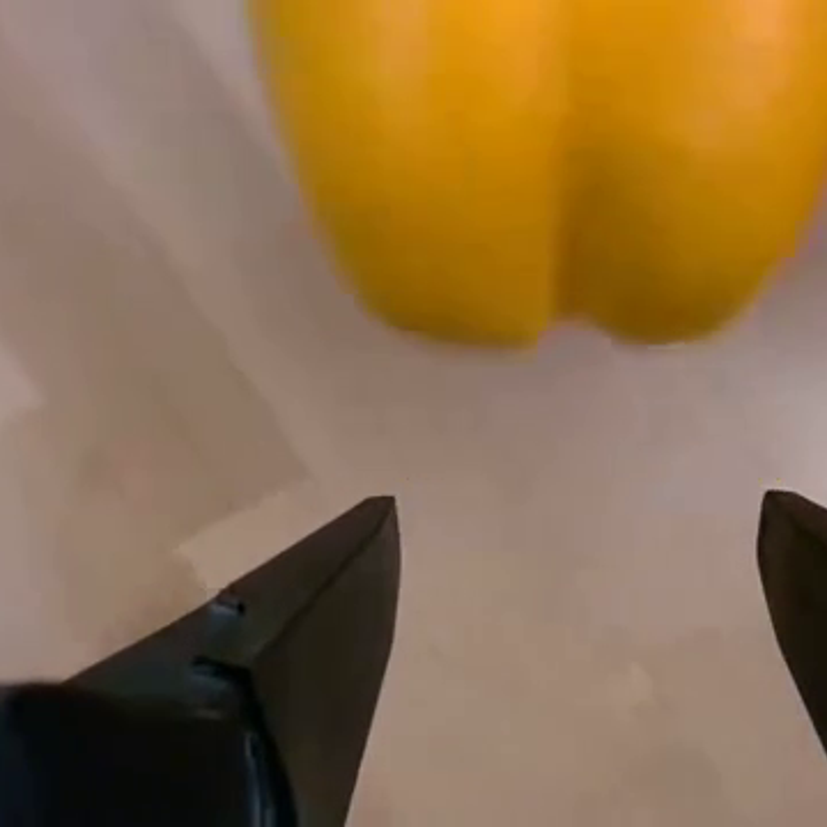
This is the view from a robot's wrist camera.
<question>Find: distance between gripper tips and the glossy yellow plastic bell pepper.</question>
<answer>2.2 inches</answer>
